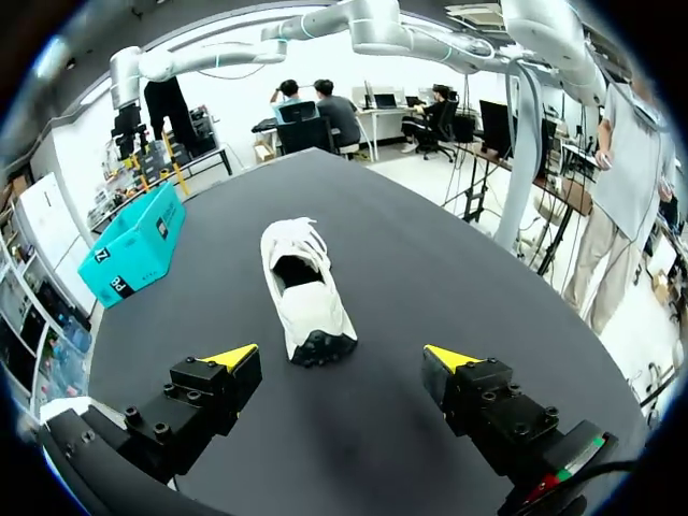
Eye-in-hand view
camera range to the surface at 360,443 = 0.188 metres
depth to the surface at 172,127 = 1.434 metres
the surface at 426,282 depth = 0.344 metres
